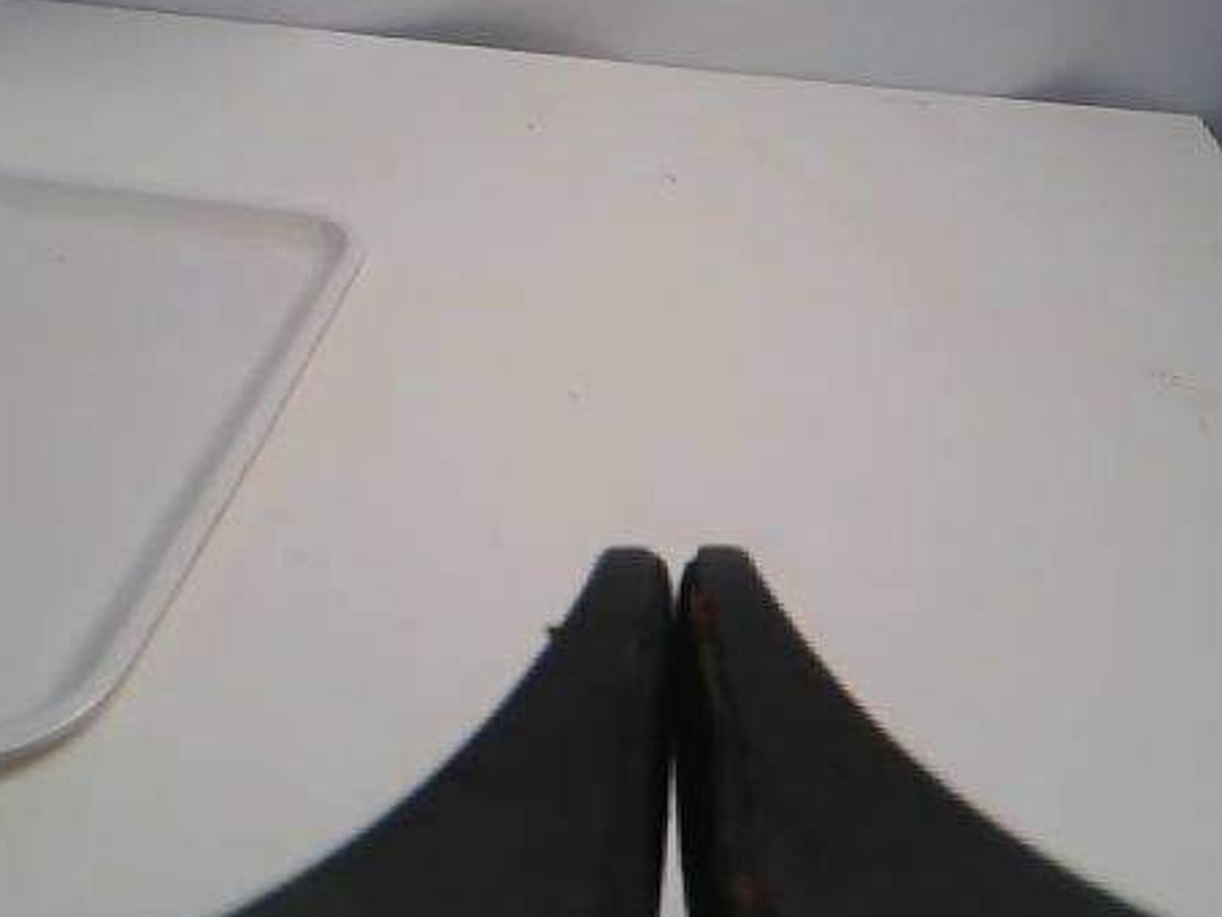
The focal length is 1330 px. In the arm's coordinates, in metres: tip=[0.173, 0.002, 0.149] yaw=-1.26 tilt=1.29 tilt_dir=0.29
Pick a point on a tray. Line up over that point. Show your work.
Tray: pixel (33, 426)
Going straight down, the gripper lands: below the image
Gap right in the image ≈ -0.171 m
Gap up in the image ≈ 0.238 m
Image right, in the arm's axes = (cos(yaw), sin(yaw)) = (cos(-1.26), sin(-1.26)) = (0.306, -0.952)
Image up, in the arm's axes = (-sin(yaw), cos(yaw)) = (0.952, 0.306)
Move = gap right × image right + gap up × image up = -0.171 × (0.306, -0.952) + 0.238 × (0.952, 0.306) = (0.174, 0.236) m
New position = tip + move = (0.173, 0.002) + (0.174, 0.236) = (0.347, 0.238) m
Distance to move = √(0.174² + 0.236²) = 0.293 m
Lined up to begin with (within 0.02 m)? 0.293 ≥ 0.02, so no
